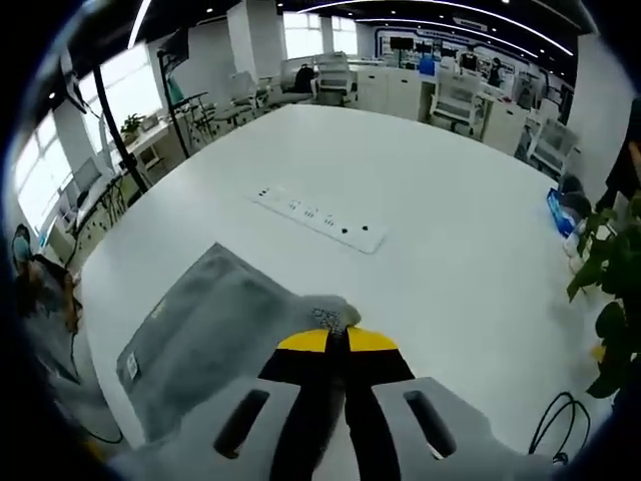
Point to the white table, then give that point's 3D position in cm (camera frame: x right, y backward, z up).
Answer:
[451,200], at (23.9, -37.4, 6.6)

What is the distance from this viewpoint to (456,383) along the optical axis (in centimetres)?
17.3

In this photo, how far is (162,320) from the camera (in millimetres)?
243

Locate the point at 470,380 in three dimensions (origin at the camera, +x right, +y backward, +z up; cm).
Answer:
(17.0, -17.0, -18.0)

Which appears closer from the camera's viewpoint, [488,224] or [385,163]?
[488,224]

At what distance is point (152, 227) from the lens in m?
0.393

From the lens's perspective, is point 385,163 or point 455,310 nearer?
point 455,310

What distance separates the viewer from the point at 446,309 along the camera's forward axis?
0.240 meters

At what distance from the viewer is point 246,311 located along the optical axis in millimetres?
258

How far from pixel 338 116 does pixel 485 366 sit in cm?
83.9

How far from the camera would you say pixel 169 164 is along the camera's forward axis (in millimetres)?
2217

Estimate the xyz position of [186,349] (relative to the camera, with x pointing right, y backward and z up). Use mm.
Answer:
(-208, -216, -165)

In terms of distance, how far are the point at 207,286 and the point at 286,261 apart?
13.7cm

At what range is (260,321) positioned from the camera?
24.9 centimetres

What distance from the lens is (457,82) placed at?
149.5cm

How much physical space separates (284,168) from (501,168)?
2.018 ft

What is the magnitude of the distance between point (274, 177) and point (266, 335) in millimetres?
345

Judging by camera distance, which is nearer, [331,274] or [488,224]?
[331,274]
